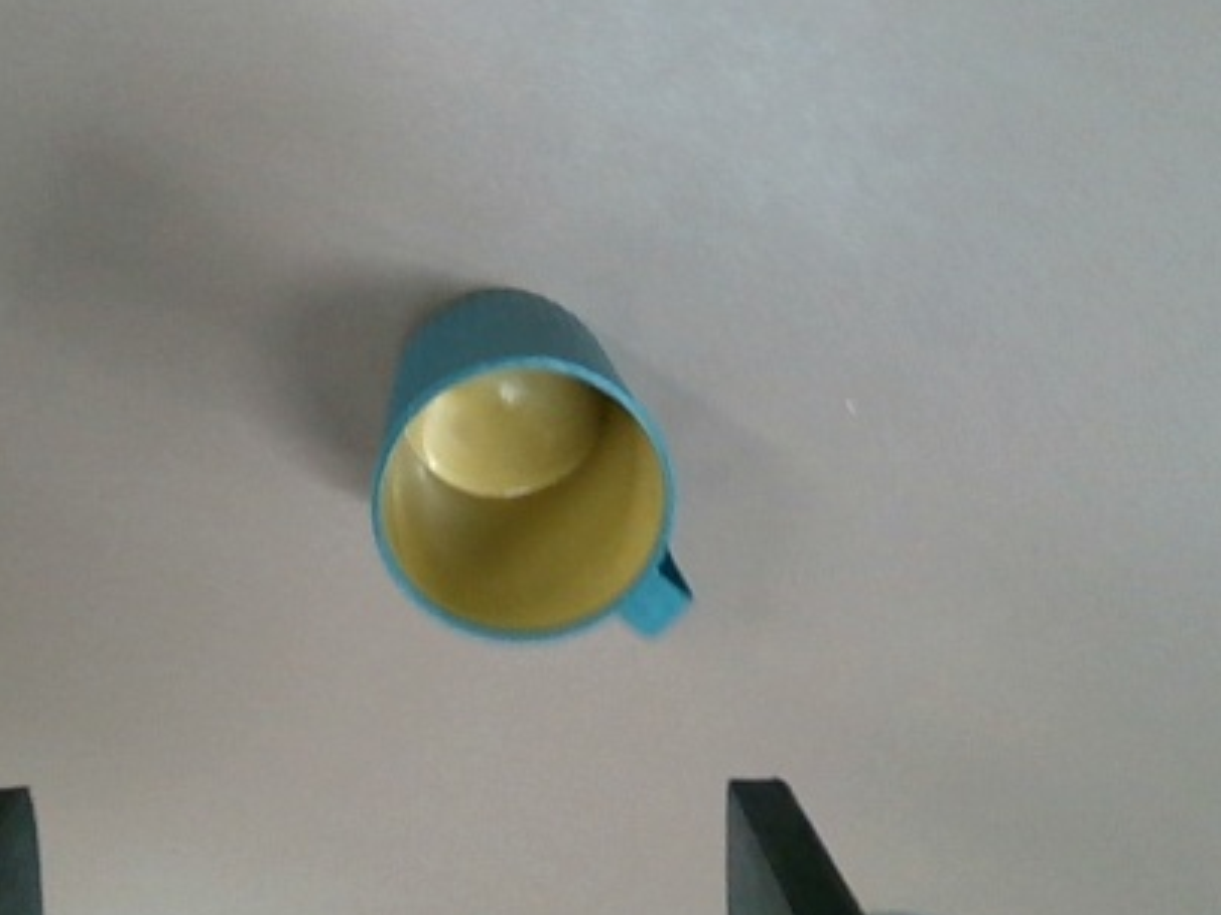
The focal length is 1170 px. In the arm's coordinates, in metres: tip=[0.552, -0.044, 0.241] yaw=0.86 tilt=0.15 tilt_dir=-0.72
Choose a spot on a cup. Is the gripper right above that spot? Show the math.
Cup: pixel (521, 505)
Spot straight below the gripper: (421, 366)
Error right in the image ~ 0.032 m
Error up in the image ~ -0.044 m
Image right, in the arm's axes = (cos(yaw), sin(yaw)) = (cos(0.86), sin(0.86)) = (0.652, 0.758)
Image up, in the arm's axes = (-sin(yaw), cos(yaw)) = (-0.758, 0.652)
Move = error right * image right + error up * image up = 0.032 * (0.652, 0.758) + (-0.044) * (-0.758, 0.652) = (0.054, -0.004) m
Target = tip + move = (0.552, -0.044) + (0.054, -0.004) = (0.606, -0.048) m
Distance to move = sqrt(0.054**2 + (-0.004)**2) = 0.054 m
Lined up (within 0.02 m)? 0.054 >= 0.02, so no
